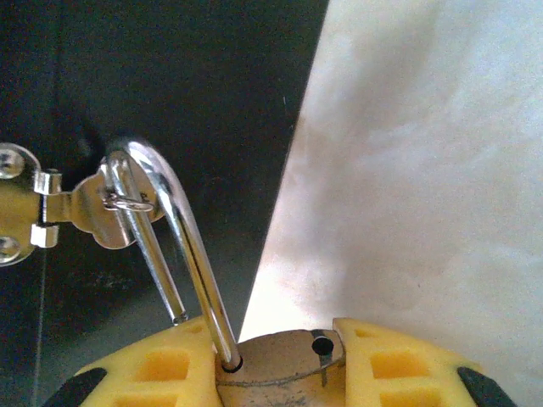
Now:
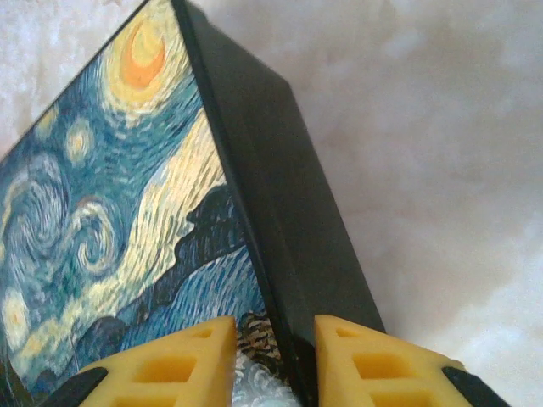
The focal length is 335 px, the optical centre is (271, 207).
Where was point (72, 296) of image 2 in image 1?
out of view
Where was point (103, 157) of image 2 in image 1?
out of view
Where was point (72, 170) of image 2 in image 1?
out of view
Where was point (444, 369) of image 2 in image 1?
on the gripper
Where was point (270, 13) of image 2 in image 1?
out of view
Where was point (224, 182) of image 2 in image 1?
out of view
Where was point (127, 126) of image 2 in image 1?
out of view
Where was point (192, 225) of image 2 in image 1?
out of view
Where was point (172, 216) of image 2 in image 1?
out of view
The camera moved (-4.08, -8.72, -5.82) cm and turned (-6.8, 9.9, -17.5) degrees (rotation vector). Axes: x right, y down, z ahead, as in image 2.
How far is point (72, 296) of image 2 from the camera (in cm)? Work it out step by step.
Match in image 1: out of view, so can't triangulate
Estimated depth ~ 14.0 cm
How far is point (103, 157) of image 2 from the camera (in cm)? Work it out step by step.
Match in image 1: out of view, so can't triangulate
Estimated depth ~ 13.2 cm
